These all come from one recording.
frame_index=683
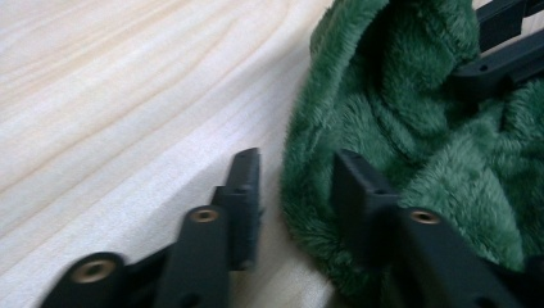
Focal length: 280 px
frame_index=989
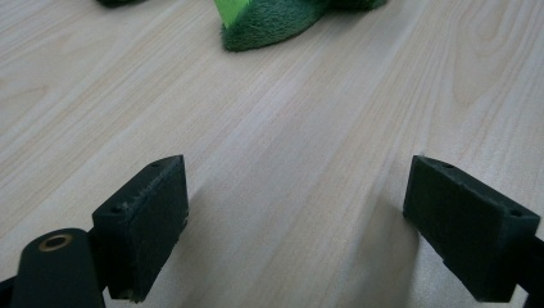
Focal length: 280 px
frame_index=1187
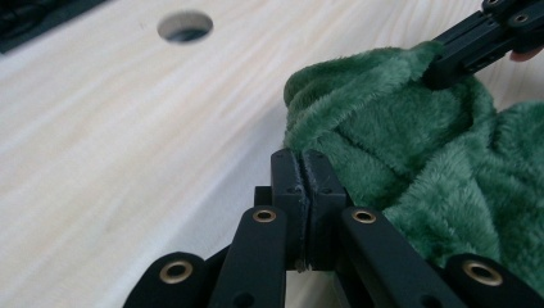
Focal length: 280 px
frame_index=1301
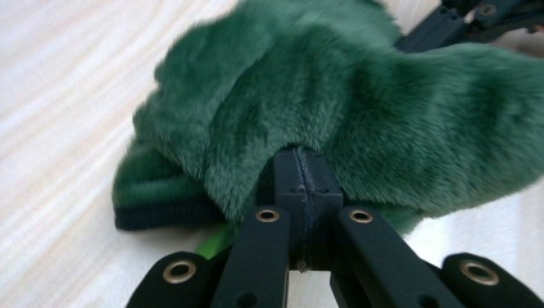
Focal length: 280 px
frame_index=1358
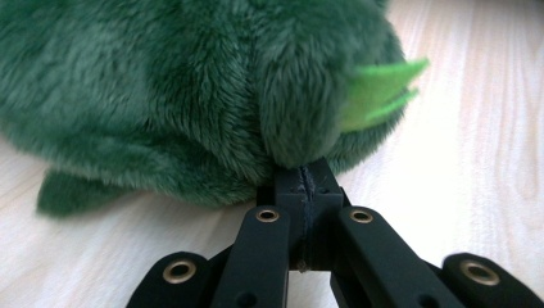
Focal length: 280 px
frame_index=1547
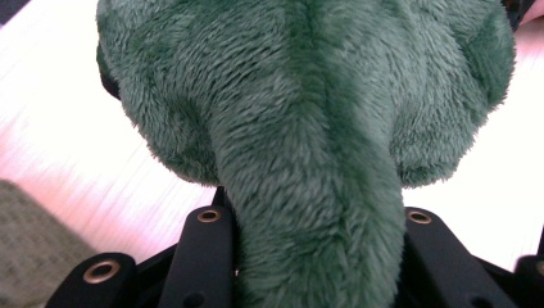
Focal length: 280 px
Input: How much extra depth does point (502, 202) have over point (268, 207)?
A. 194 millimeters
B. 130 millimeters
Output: A. 194 millimeters
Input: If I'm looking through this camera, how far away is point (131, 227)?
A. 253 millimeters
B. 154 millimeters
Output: A. 253 millimeters
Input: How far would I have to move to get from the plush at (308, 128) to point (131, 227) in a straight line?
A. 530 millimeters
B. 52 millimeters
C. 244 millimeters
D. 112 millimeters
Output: C. 244 millimeters
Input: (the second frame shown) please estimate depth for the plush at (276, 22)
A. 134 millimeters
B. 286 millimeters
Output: A. 134 millimeters
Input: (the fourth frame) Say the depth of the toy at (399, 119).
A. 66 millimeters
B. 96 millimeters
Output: B. 96 millimeters
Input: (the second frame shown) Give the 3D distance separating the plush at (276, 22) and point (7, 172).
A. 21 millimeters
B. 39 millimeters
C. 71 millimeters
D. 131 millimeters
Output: D. 131 millimeters
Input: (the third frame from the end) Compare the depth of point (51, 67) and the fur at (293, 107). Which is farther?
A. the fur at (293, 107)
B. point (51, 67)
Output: B. point (51, 67)
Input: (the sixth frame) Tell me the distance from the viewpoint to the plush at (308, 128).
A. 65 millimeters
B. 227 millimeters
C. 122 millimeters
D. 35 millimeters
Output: A. 65 millimeters
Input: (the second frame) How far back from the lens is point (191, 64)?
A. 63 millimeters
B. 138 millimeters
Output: B. 138 millimeters
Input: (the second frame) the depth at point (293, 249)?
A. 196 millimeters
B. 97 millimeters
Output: B. 97 millimeters
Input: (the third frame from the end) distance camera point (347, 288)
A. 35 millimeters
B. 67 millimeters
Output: B. 67 millimeters
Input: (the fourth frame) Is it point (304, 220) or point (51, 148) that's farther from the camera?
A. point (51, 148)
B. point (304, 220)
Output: A. point (51, 148)
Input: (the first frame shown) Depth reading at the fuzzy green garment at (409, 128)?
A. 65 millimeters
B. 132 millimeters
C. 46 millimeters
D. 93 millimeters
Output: B. 132 millimeters
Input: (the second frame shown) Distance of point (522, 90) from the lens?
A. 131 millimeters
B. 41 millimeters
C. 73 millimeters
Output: A. 131 millimeters
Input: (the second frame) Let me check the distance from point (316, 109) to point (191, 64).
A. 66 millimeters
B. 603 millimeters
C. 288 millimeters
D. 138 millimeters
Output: A. 66 millimeters
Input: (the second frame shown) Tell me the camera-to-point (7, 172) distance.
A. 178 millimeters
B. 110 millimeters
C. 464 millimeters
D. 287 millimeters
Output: B. 110 millimeters
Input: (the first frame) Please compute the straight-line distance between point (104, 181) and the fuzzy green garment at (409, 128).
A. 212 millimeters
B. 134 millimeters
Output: B. 134 millimeters
